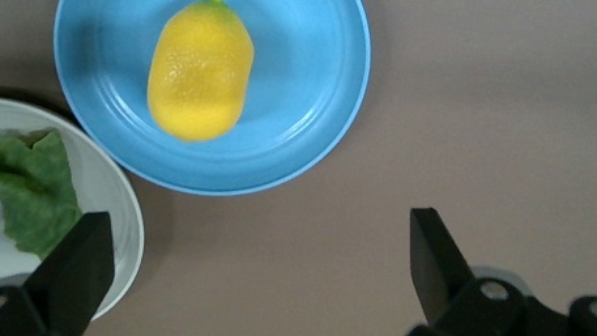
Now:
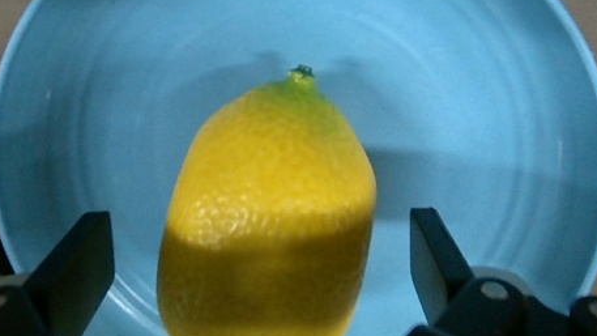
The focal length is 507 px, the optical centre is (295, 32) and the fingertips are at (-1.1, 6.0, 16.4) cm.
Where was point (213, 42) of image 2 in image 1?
out of view
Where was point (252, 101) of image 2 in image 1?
[192, 7]
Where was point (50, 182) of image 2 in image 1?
[84, 53]
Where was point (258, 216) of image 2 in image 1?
[193, 54]
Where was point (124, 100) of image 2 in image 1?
[125, 11]
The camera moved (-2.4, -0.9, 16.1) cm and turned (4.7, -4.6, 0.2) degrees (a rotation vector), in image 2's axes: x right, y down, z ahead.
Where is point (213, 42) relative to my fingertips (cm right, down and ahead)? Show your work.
Match in image 1: out of view, so can't triangulate
Estimated depth ~ 17.2 cm
Right of the camera = (x - centre x) * depth / focal length = (213 - 295) * 17.2 / 507 = -2.8 cm
Down from the camera = (y - centre y) * depth / focal length = (42 - 32) * 17.2 / 507 = 0.3 cm
From the fingertips = (right, down, depth) - fingertips = (-2.8, 0.3, 17.2) - (-1.1, 6.0, 16.4) = (-1.7, -5.7, 0.8) cm
Is that point where the fingertips would close? no
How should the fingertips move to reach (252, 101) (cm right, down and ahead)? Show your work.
Match in image 1: (192, 7)
Lens distortion: small
Corrected for the turn = (192, 7) rotated by (-4.7, 4.6, -0.2) degrees = (234, 49)
Disparity in y = 49 - 101 = -52 px
Pixels from centre = 49 - 32 = 17 px
Depth = (focal length * move down - pixels from centre * move ahead) / disparity = (507 * (-0.9) - 17 * 16.1) / (-52) = (-456.3 - 273.7) / (-52) = -730 / (-52) = 14.0 cm
Right of the camera = (x - centre x) * depth / focal length = (252 - 295) * 14.0 / 507 = -1.2 cm
Down from the camera = (y - centre y) * depth / focal length = (101 - 32) * 14.0 / 507 = 1.9 cm
From the fingertips = (right, down, depth) - fingertips = (-1.2, 1.9, 14.0) - (-1.1, 6.0, 16.4) = (-0.1, -4.1, -2.4) cm
Is that point where the fingertips would close? no
